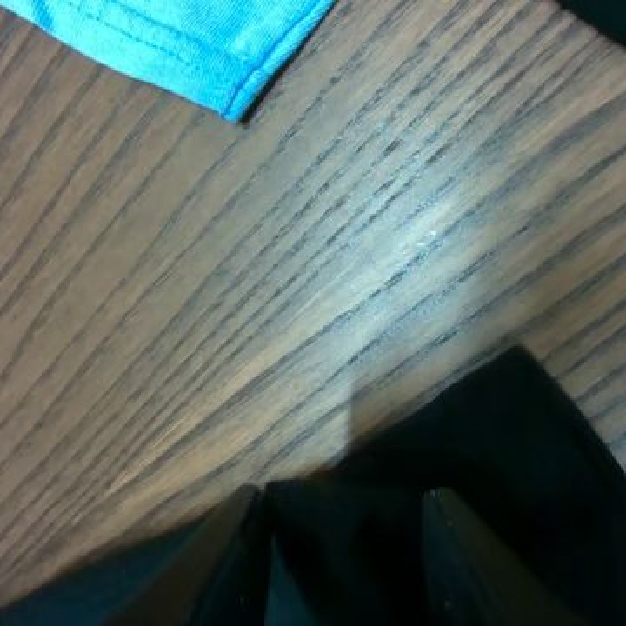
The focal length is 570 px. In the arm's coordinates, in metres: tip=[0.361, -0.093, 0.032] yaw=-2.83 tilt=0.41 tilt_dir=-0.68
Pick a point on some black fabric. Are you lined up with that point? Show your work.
Black fabric: at (499, 442)
Spot straight below the gripper: (381, 443)
Gap right in the image ≈ 0.027 m
Gap up in the image ≈ 0.003 m
Image right, in the arm's axes = (cos(yaw), sin(yaw)) = (cos(-2.83), sin(-2.83)) = (-0.952, -0.307)
Image up, in the arm's axes = (-sin(yaw), cos(yaw)) = (0.307, -0.952)
Move = gap right × image right + gap up × image up = 0.027 × (-0.952, -0.307) + 0.003 × (0.307, -0.952) = (-0.025, -0.011) m
Target = tip + move = (0.361, -0.093) + (-0.025, -0.011) = (0.336, -0.104) m
Length of the move = √((-0.025)² + (-0.011)²) = 0.027 m
Lined up (within 0.02 m)? 0.027 ≥ 0.02, so no
